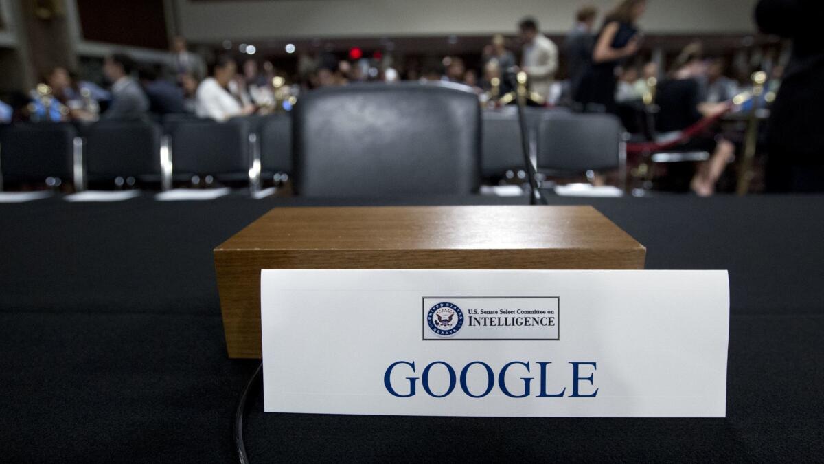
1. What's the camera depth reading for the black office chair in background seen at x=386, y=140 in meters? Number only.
1.83
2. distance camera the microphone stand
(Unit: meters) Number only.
1.26
